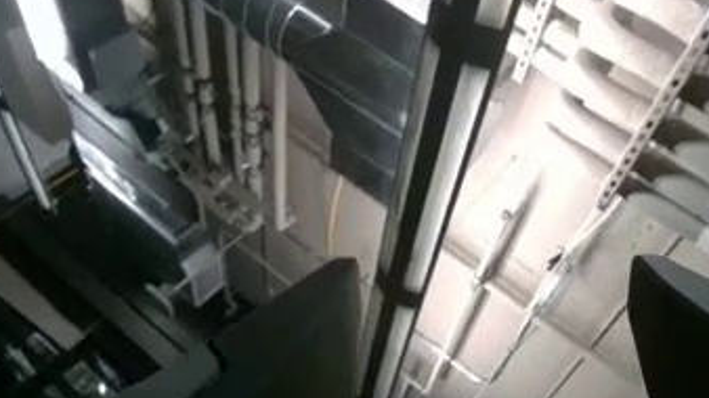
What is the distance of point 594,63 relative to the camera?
1776 millimetres

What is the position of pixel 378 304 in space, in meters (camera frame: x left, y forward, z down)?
(-0.104, 2.736, 0.420)

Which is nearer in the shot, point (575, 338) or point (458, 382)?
point (575, 338)

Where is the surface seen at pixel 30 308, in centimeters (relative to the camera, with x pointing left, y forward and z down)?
(236.6, 539.2, 80.7)

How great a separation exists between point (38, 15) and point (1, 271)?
101.47 inches

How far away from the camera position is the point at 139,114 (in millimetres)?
4507

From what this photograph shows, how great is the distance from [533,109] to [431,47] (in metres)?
0.860

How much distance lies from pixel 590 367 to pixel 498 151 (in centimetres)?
124.4

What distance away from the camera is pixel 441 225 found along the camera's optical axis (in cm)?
216.8

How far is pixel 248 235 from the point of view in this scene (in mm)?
4724

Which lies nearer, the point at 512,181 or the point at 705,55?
the point at 705,55

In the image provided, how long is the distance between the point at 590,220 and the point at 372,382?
140.1cm

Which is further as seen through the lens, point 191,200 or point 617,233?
point 191,200

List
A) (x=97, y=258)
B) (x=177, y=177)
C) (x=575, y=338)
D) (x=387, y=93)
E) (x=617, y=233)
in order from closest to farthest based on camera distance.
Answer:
(x=387, y=93) → (x=617, y=233) → (x=575, y=338) → (x=177, y=177) → (x=97, y=258)

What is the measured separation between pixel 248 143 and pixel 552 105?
244.7cm

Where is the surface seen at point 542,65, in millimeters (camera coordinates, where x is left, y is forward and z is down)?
(-614, 2146, -435)

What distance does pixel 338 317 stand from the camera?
8.7cm

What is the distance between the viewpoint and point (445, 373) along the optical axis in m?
4.051

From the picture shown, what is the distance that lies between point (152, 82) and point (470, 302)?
2.444 m

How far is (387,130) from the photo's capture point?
239.0cm

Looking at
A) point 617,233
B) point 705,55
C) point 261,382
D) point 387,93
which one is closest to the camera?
point 261,382

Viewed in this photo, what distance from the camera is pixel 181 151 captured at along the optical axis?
4.669 m

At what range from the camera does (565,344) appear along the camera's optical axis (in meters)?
3.161
